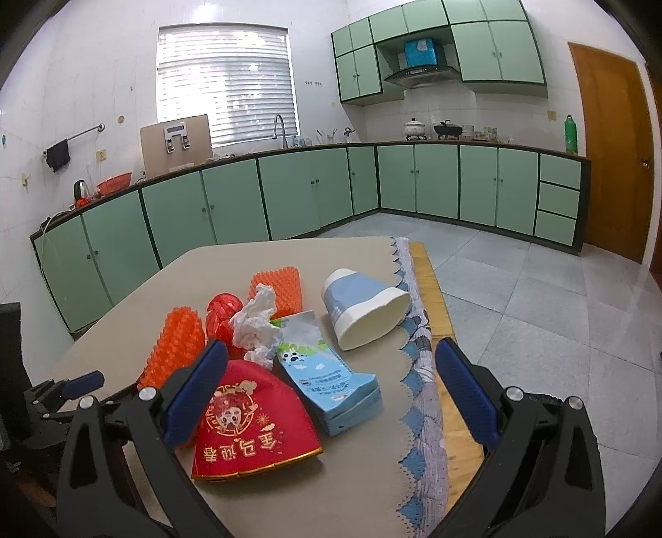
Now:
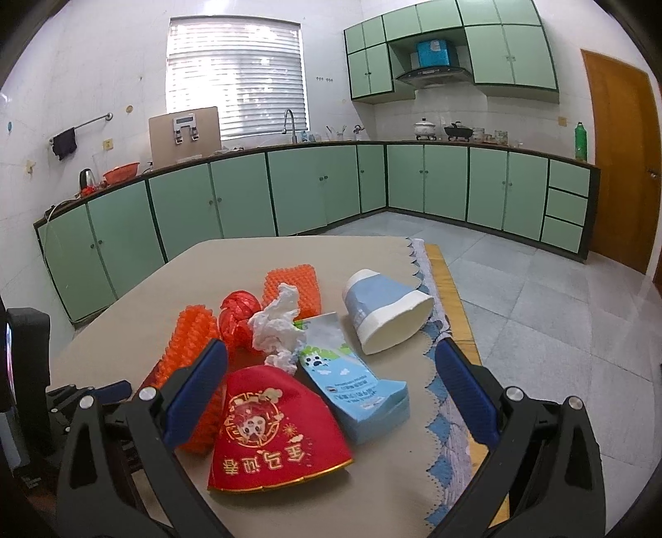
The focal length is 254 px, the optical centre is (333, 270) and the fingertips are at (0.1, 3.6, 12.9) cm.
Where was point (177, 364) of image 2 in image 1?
[162, 359]
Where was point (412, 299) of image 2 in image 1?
[387, 295]
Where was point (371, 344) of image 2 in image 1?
[346, 340]
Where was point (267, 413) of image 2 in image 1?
[242, 404]
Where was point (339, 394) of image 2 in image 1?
[312, 387]
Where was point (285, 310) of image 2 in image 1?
[262, 309]
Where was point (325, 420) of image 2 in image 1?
[295, 410]
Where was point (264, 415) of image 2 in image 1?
[240, 405]
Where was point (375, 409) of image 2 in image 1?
[343, 400]
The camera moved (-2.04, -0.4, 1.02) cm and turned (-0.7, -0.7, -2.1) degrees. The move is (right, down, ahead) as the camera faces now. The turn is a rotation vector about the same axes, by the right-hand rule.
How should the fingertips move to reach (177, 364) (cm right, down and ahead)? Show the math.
Match in image 1: (162, 359)
Lens distortion: too large to triangulate
Depth by eye ~ 13.4 cm
Right of the camera ~ -10.1 cm
Down from the camera ~ 6.1 cm
Offset = (right, down, depth) - fingertips = (-10.1, 6.1, 13.4) - (0.1, 3.6, 12.9) = (-10.2, 2.5, 0.5) cm
Would closing now pinch that exact spot? no
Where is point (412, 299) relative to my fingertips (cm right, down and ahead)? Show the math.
Match in image 1: (387, 295)
Lens distortion: too large to triangulate
Depth by eye ~ 23.0 cm
Right of the camera ~ 7.4 cm
Down from the camera ~ 2.6 cm
Offset = (right, down, depth) - fingertips = (7.4, 2.6, 23.0) - (0.1, 3.6, 12.9) = (7.3, -1.0, 10.1) cm
Would closing now pinch that exact spot? no
